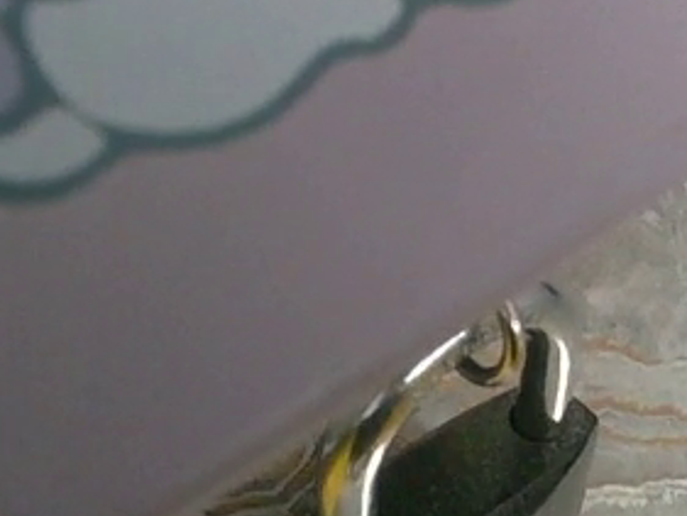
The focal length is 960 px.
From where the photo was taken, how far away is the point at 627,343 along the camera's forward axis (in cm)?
12.4

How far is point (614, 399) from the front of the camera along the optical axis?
0.122m

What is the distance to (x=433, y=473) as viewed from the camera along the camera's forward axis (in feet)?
0.303

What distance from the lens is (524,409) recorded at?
0.098m

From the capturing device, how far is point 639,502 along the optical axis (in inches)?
4.68
